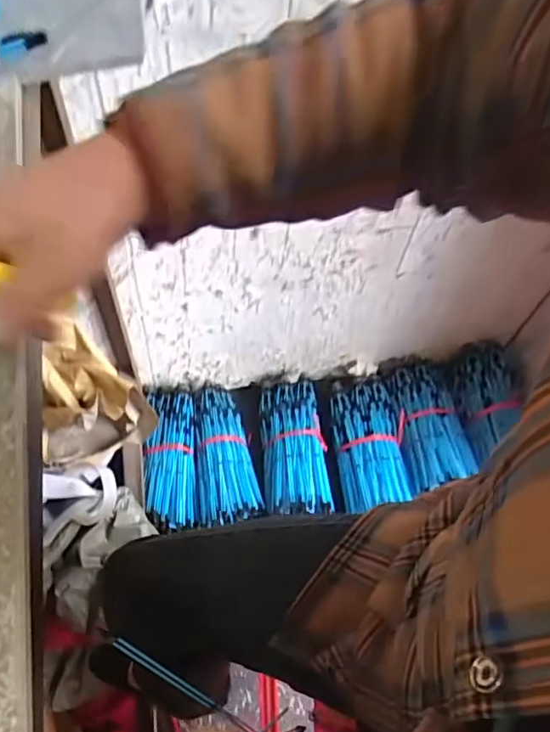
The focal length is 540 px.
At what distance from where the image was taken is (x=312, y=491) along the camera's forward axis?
3.254ft

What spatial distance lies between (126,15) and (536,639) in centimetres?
50.3

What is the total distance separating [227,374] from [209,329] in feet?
0.492

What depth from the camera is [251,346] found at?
1129 millimetres

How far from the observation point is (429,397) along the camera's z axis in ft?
3.848

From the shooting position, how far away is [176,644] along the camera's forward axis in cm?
45.0

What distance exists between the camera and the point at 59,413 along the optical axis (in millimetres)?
817

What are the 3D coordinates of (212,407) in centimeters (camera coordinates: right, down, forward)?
(-13.3, 10.6, 111.1)

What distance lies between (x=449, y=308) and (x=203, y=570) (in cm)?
82.6

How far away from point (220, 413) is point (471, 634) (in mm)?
904

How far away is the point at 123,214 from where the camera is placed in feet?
0.971

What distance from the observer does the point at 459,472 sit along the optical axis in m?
1.016

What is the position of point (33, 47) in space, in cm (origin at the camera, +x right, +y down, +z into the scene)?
(-18.9, -21.6, 48.4)

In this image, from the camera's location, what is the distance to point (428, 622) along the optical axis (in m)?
0.308

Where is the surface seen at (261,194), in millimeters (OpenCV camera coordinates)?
(-13, -77, 338)

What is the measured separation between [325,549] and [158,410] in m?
0.689

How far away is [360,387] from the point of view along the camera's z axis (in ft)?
3.828

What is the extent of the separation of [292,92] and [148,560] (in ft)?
1.156
